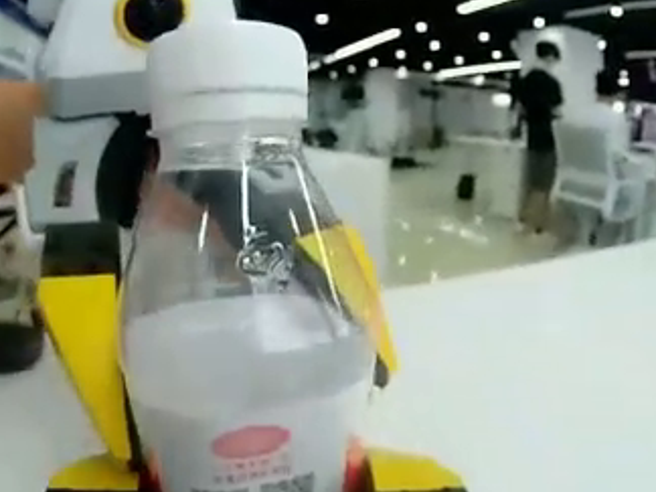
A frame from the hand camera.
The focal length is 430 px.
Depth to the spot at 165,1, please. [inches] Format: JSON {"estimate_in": 4.9}
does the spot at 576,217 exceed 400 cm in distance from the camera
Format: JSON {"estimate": false}
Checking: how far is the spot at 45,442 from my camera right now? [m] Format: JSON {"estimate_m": 0.203}
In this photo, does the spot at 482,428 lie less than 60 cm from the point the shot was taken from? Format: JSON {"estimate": true}
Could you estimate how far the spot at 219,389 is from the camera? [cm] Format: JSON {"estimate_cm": 6.6}
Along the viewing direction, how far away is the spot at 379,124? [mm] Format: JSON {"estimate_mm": 5211}
